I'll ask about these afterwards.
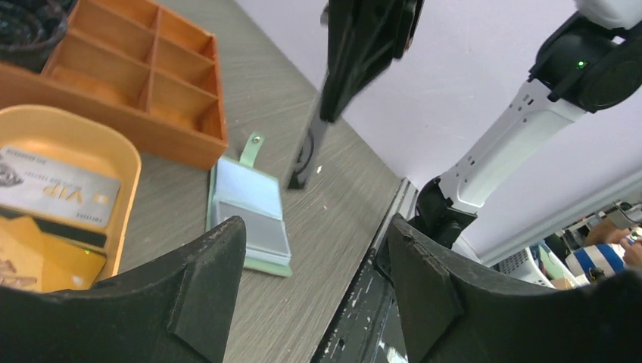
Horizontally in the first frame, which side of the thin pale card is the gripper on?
Right
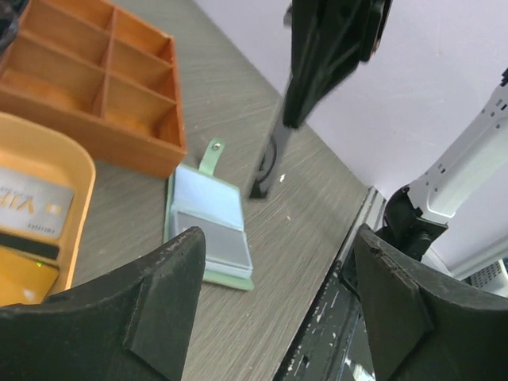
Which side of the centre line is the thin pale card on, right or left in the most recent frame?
Left
